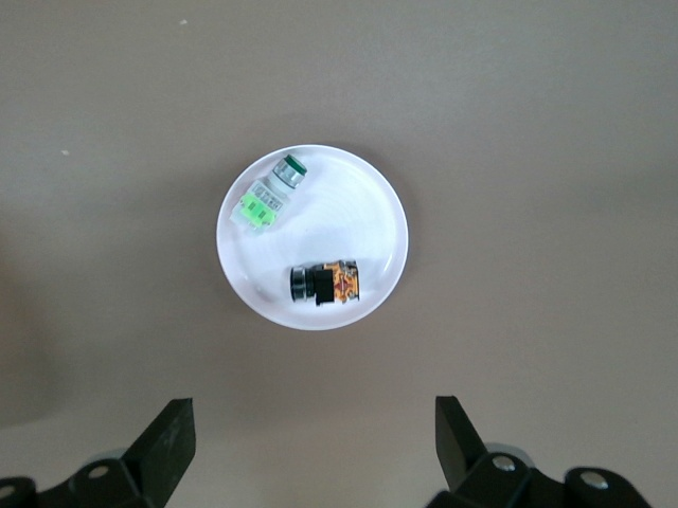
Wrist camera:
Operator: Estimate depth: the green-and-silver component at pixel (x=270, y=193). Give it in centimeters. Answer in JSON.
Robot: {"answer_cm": 37.3}
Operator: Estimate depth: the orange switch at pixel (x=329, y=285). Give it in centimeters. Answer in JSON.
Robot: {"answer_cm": 39.8}
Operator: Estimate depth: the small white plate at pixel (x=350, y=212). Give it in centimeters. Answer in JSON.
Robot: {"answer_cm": 40.5}
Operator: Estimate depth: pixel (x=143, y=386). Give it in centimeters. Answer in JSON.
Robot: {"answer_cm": 46.7}
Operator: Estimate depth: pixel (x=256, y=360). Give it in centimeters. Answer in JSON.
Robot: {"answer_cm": 45.6}
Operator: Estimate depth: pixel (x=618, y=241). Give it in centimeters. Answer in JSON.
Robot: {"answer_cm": 41.2}
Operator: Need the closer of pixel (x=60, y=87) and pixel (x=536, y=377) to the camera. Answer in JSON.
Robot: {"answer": "pixel (x=60, y=87)"}
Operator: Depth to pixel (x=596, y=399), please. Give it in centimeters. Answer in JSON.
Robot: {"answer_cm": 46.9}
